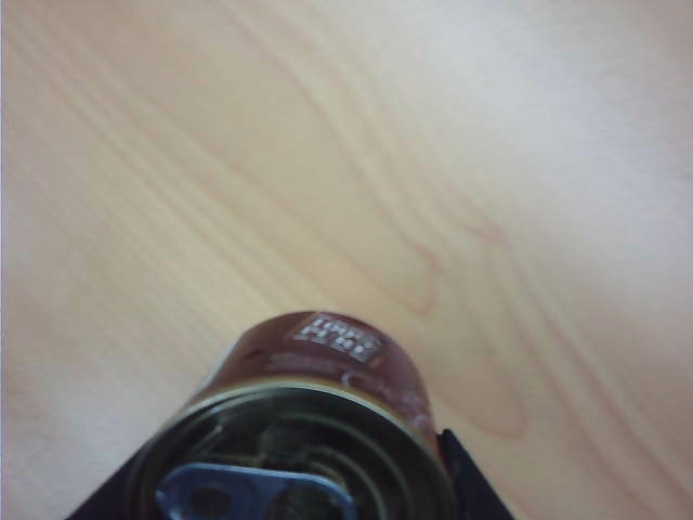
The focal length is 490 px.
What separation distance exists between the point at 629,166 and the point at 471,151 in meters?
0.06

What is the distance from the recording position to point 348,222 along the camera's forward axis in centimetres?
17.3

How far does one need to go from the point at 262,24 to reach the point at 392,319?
114 millimetres

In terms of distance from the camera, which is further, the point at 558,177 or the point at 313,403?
the point at 558,177

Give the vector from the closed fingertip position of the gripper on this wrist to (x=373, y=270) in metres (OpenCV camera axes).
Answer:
(0.016, -0.033, 0.076)

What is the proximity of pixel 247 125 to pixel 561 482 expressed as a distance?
0.17m

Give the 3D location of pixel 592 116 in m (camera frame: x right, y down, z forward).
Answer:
(0.084, -0.050, 0.173)

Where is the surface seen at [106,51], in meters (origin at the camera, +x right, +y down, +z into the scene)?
(-0.087, -0.074, 0.176)

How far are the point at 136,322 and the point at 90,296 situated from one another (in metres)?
0.02

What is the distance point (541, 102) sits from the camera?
0.569 feet

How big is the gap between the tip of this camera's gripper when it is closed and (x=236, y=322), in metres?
0.08

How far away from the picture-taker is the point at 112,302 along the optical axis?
17.3 centimetres

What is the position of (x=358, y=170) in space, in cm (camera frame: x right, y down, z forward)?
(0.2, -3.1, 17.3)

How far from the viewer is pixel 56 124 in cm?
17.5

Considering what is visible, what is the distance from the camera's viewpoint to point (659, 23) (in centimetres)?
17.4

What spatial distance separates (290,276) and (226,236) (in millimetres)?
27

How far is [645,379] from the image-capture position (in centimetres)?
17.0

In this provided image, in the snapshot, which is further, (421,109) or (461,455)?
(421,109)

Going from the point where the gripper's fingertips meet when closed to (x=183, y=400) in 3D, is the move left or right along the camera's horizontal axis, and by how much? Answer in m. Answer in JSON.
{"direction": "left", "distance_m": 0.050}

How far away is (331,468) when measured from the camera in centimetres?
8.0

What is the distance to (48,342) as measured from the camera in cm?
17.2

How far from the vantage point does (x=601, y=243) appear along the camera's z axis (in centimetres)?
17.2

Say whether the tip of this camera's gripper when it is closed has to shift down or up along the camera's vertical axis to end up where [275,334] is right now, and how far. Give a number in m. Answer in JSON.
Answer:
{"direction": "up", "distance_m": 0.022}

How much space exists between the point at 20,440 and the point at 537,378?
0.18 metres
